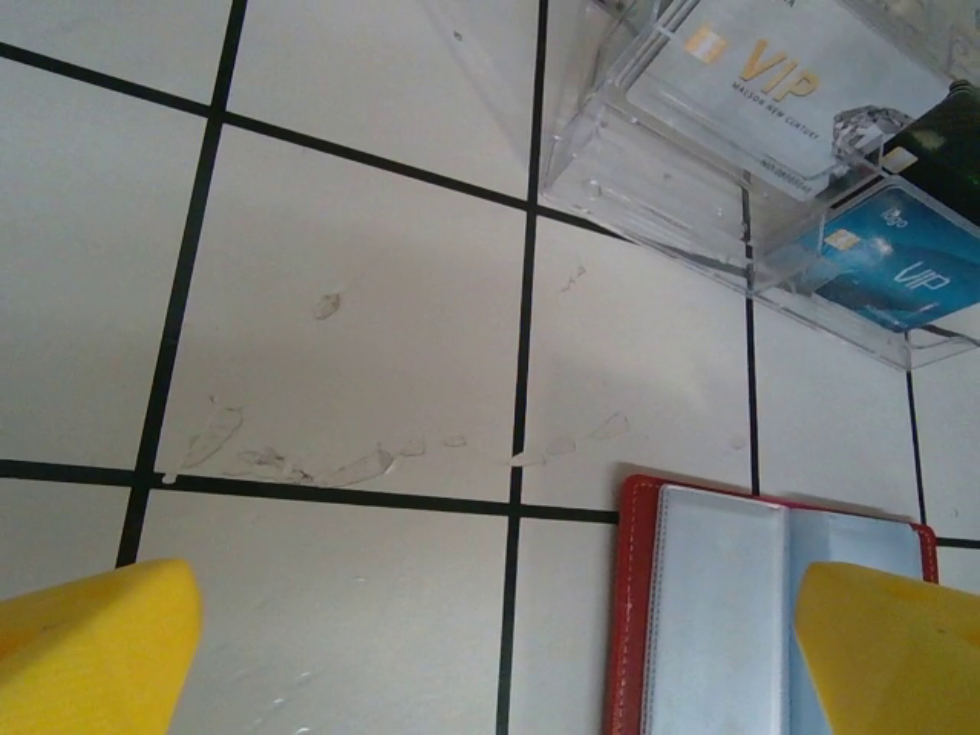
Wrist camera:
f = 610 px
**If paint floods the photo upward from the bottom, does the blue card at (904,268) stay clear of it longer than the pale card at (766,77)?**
no

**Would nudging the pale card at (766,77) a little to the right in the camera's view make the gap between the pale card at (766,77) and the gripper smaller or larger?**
larger

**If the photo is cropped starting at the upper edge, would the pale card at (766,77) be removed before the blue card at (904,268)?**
yes

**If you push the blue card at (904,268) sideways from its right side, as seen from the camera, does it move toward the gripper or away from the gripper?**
toward the gripper

